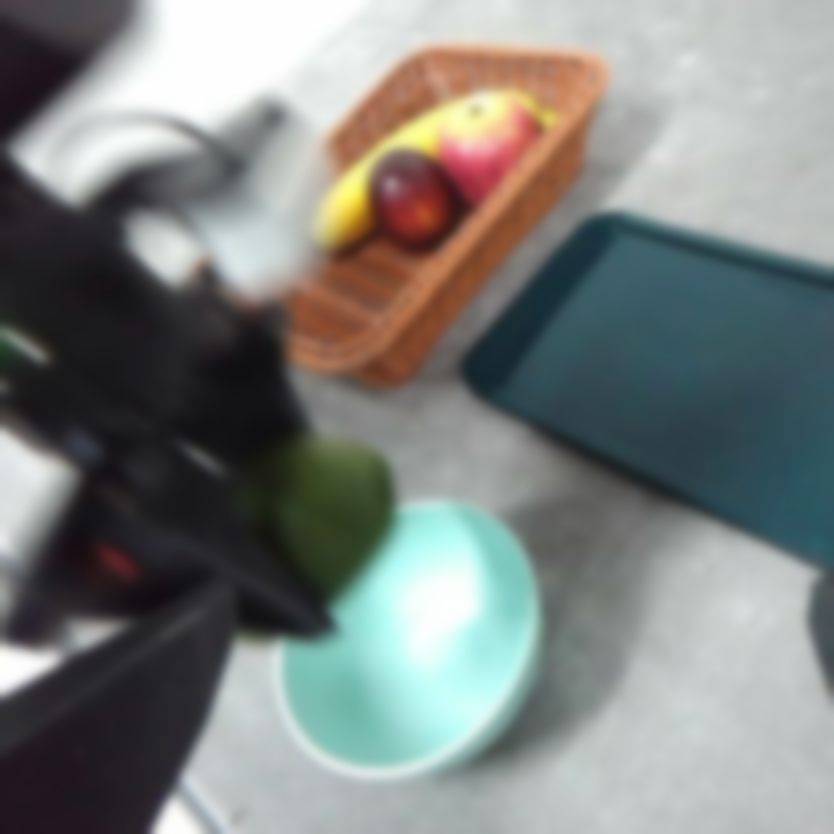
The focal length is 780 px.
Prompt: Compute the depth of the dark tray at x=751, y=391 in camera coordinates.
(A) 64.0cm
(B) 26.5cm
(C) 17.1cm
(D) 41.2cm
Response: D

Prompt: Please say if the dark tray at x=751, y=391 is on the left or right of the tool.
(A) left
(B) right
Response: B

